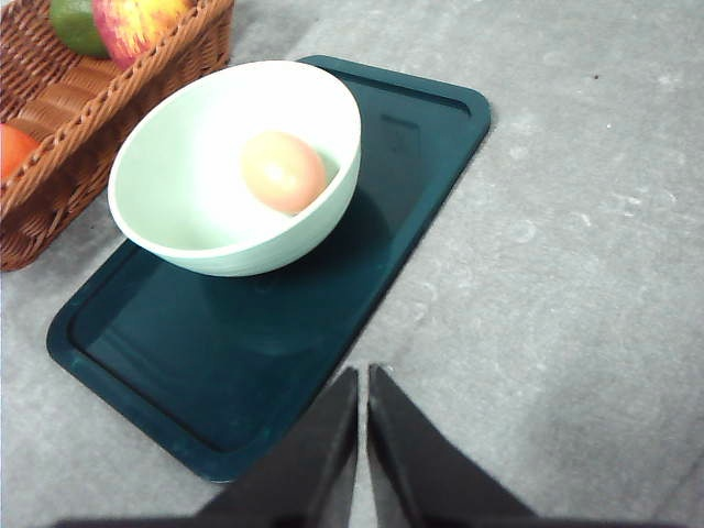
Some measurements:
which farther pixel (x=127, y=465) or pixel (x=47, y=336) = pixel (x=47, y=336)
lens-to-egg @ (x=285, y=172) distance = 257 millimeters
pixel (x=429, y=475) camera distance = 76 millimeters
